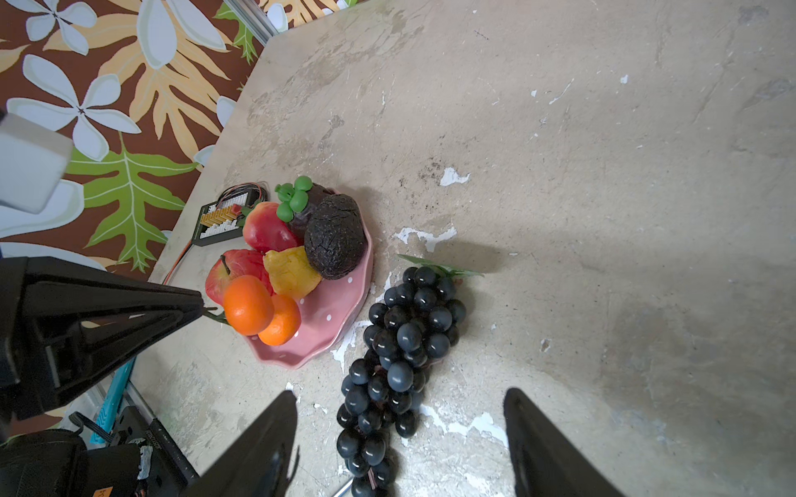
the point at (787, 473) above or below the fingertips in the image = below
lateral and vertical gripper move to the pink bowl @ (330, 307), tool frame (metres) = 0.073 left / 0.099 down
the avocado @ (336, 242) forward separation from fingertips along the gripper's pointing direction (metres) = 0.171
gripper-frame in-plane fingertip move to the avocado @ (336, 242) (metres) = 0.058 left / 0.023 down
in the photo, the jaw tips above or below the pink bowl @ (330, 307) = below
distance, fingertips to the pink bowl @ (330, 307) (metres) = 0.216
